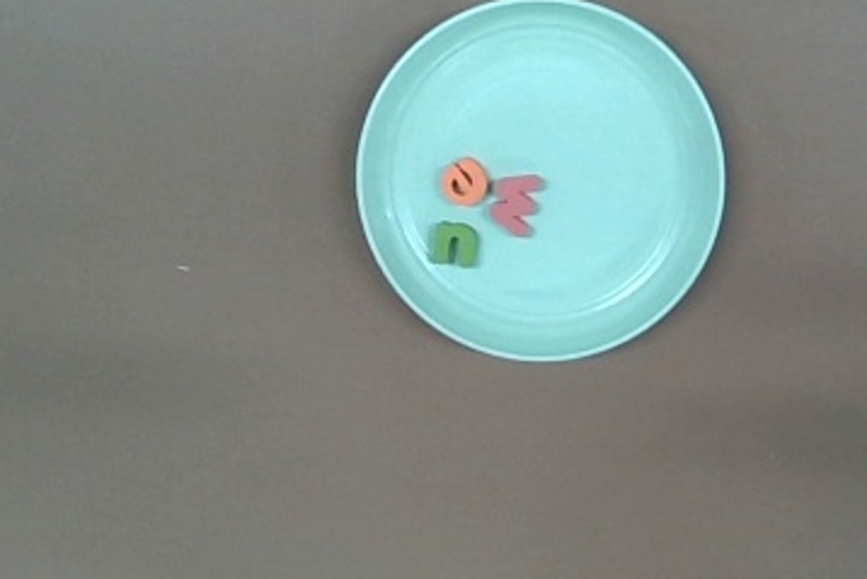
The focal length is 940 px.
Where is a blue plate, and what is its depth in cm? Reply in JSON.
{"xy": [536, 86], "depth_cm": 51.2}
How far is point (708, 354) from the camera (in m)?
0.554
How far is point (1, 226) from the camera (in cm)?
53.8
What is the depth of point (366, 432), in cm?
56.8
